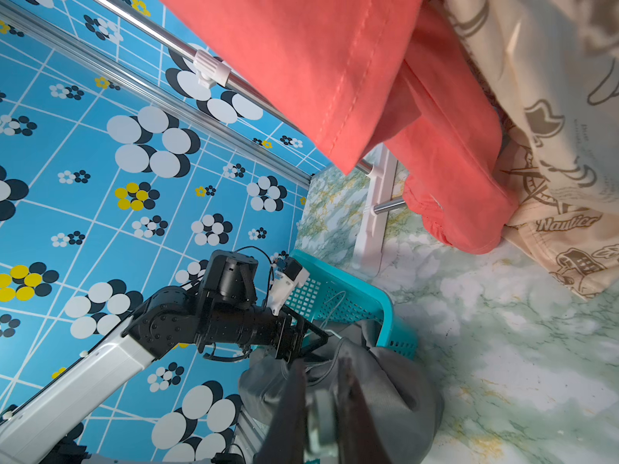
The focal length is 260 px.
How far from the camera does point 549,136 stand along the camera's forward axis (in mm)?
122

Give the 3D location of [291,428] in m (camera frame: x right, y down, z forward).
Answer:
(-0.004, 0.045, 0.064)

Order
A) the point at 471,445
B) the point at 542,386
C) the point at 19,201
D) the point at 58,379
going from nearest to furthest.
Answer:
the point at 542,386 → the point at 471,445 → the point at 58,379 → the point at 19,201

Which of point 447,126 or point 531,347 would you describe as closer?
point 447,126

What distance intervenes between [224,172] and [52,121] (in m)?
0.431

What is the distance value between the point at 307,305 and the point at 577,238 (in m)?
0.469

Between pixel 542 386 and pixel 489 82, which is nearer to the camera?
pixel 489 82

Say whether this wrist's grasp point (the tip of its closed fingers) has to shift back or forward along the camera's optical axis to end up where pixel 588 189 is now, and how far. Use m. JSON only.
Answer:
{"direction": "forward", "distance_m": 0.046}

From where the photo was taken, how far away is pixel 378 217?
0.504 meters

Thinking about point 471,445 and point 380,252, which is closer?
point 471,445

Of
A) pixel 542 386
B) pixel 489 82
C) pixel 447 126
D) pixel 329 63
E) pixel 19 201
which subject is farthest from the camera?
pixel 19 201

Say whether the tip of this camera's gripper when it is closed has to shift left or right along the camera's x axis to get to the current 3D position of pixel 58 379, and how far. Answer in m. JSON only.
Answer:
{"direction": "left", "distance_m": 0.310}

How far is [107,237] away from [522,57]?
0.847 metres

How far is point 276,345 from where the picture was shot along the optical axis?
0.423 meters

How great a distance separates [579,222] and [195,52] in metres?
0.513

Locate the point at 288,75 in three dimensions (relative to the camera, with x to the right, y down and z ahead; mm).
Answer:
(-7, -51, 89)

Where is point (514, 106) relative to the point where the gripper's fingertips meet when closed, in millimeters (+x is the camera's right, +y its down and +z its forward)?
(95, -104, 23)

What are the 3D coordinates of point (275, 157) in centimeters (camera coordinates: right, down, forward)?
(-12.1, -25.4, 93.3)

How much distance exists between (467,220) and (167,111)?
860 millimetres

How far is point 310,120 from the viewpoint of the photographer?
0.098 m

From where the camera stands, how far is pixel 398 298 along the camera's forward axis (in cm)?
41.7

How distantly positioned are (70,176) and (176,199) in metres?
0.245

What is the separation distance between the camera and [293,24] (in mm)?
80

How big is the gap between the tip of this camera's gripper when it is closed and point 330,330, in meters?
0.415

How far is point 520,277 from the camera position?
0.292 metres

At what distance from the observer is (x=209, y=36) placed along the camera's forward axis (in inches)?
3.44

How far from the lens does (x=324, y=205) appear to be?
2.425 feet
